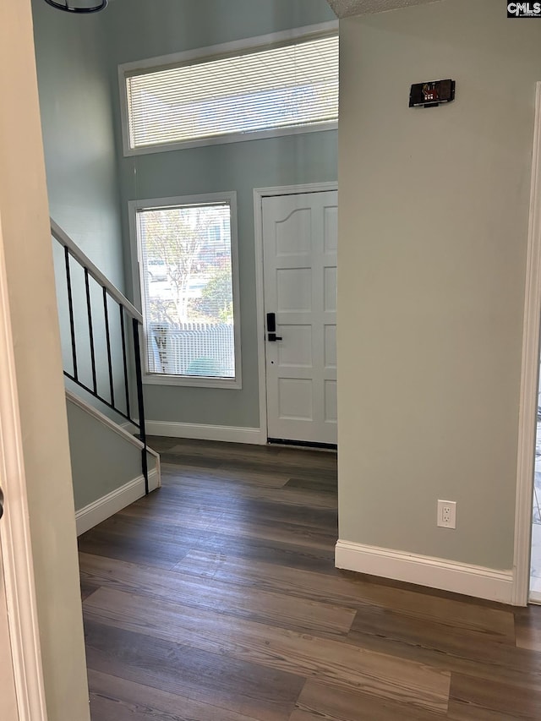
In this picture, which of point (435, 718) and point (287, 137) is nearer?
point (435, 718)

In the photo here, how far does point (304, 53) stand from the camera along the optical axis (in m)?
4.11

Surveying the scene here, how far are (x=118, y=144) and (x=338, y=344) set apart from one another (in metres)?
3.39

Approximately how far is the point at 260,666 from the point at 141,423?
1935 millimetres

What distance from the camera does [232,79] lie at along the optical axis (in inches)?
171

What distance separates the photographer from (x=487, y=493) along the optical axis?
2328 mm

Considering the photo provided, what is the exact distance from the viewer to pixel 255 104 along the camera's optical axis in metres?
4.29

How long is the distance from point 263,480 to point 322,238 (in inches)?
76.2

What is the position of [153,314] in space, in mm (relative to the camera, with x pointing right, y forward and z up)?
(-1088, 4934, 432)

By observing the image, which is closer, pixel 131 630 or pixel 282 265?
pixel 131 630

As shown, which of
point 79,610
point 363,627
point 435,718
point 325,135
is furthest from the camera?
point 325,135

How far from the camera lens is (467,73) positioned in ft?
7.04

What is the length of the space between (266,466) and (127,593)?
180 cm

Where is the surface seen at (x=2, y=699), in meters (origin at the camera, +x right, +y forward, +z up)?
(-0.50, 0.99, -0.63)

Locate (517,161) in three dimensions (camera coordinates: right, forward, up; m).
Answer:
(0.98, 2.11, 0.79)

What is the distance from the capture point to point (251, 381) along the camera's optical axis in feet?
15.2

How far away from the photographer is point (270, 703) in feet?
5.88

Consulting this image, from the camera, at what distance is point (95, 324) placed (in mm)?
4668

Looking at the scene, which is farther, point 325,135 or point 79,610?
point 325,135

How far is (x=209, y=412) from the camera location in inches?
191

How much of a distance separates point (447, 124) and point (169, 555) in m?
2.45

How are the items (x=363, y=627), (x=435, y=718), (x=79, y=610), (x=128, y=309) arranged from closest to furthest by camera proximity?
(x=79, y=610), (x=435, y=718), (x=363, y=627), (x=128, y=309)

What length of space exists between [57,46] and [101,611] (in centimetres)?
413
